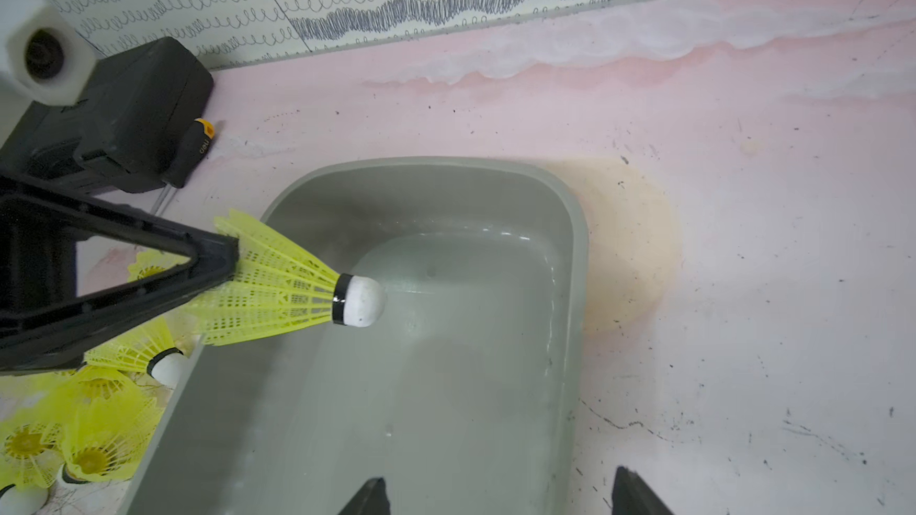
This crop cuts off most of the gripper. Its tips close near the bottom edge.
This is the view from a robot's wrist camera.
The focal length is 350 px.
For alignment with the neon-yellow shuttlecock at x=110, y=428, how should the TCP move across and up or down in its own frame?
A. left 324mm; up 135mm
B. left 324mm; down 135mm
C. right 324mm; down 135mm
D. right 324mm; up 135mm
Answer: B
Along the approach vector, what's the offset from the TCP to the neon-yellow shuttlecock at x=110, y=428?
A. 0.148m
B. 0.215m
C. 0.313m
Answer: A
